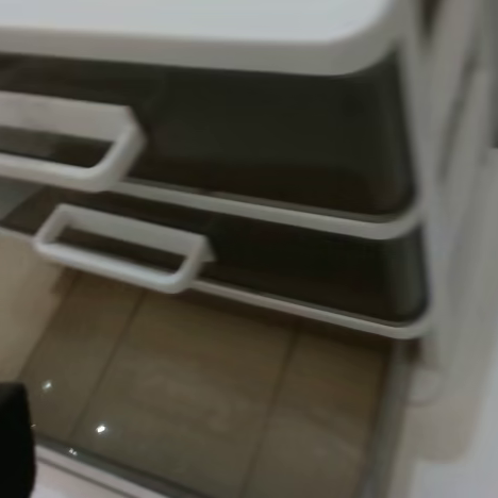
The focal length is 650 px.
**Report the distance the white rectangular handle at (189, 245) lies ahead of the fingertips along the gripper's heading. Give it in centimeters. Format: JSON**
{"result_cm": 25.0}

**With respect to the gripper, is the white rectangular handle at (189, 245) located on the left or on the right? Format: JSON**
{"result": "left"}

